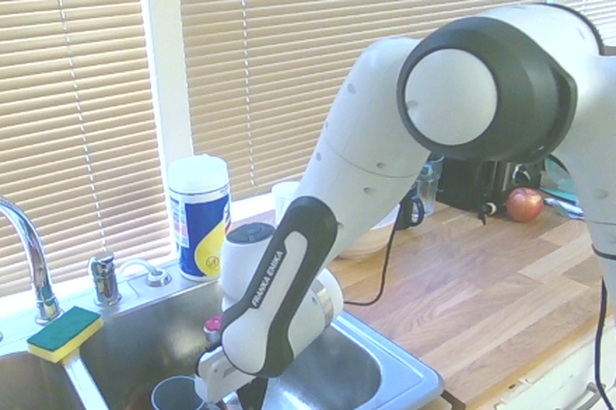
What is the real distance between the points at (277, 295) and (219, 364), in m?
0.229
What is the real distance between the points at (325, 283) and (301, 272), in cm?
14.1
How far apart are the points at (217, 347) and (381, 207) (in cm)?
34.9
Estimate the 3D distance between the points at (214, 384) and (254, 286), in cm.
23.9
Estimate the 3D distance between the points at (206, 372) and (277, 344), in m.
0.194
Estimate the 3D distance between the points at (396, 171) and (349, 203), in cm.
5.6
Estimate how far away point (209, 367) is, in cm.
77.1
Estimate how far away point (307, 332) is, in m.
0.660
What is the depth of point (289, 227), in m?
0.572
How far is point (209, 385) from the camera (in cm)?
77.7
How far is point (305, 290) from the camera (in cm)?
58.1
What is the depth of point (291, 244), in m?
0.573
